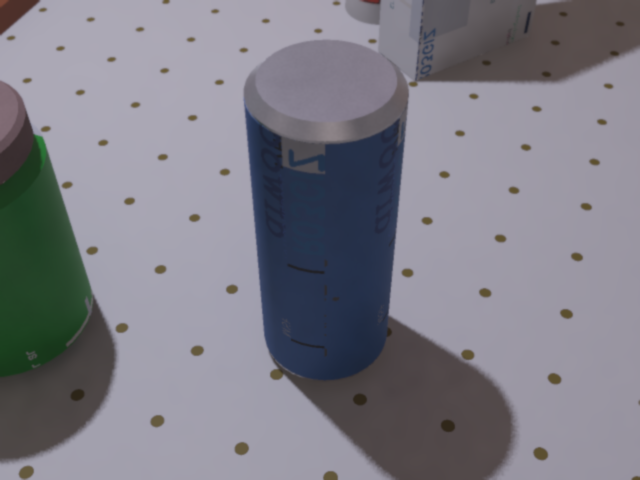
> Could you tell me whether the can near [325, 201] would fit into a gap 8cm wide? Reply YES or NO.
YES.
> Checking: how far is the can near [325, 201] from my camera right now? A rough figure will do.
26cm.
